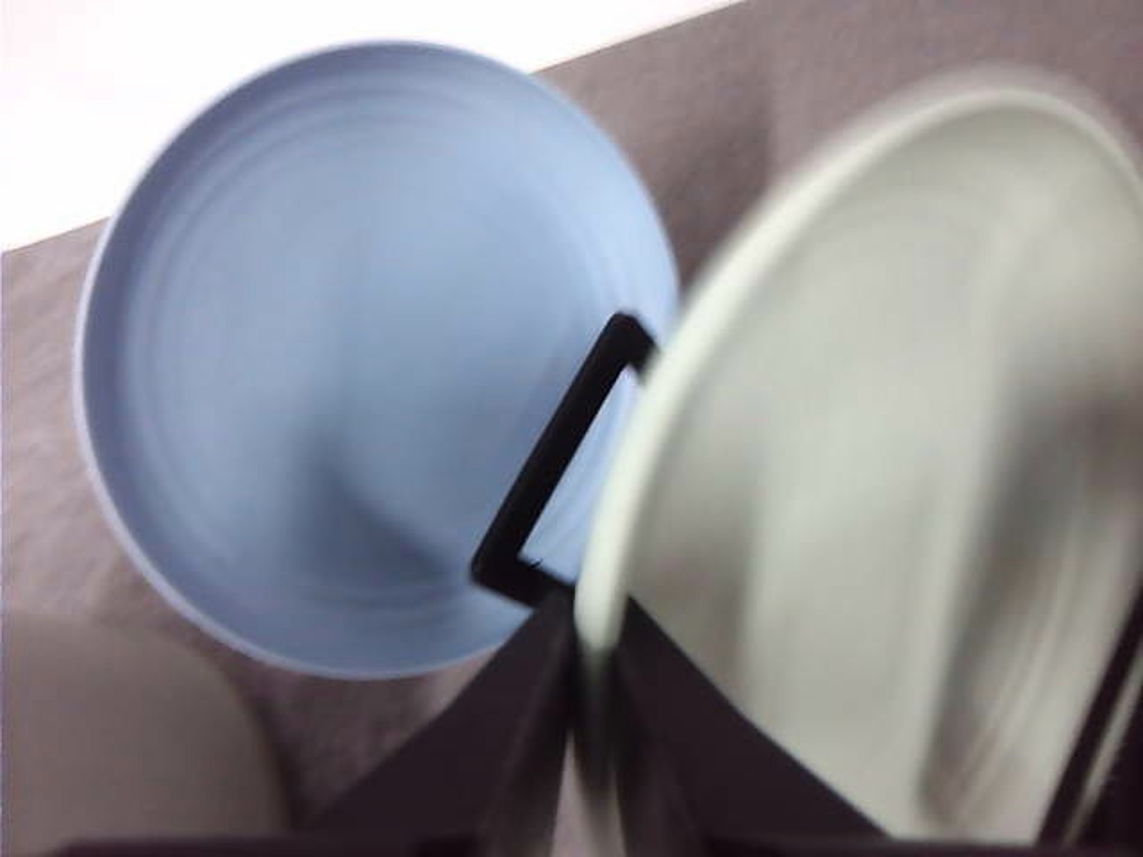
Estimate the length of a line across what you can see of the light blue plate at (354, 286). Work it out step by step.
Real size ≈ 19.0 cm
Opposite edges: (211, 631), (495, 63)
Apparent size = sqrt((495 - 211)^2 + (631 - 63)^2) = 635 px
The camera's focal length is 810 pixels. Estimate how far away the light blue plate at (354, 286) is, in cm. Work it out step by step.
Distance from the camera = focal length * real size / apparent size = 810 * 19.0 / 635 = 24.2 cm
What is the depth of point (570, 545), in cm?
29.9
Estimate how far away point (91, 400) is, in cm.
21.1
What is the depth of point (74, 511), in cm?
50.5
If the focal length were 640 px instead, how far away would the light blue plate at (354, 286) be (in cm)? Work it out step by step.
Distance from the camera = focal length * real size / apparent size = 640 * 19.0 / 635 = 19.1 cm
